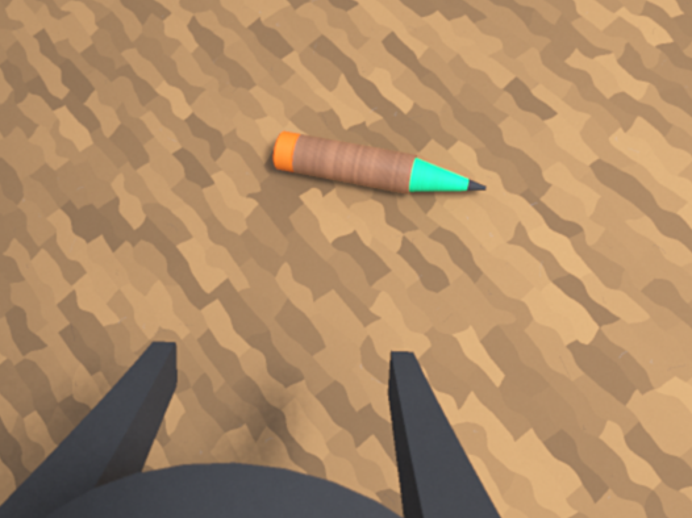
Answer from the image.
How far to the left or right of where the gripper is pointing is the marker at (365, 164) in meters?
Right 0.026 meters.
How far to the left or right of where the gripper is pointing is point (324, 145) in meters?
Right 0.009 meters.
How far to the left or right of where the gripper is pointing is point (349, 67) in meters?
Right 0.020 meters.
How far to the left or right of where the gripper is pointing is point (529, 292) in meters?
Right 0.095 meters.
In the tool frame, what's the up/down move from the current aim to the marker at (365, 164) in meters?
Up 0.027 meters.
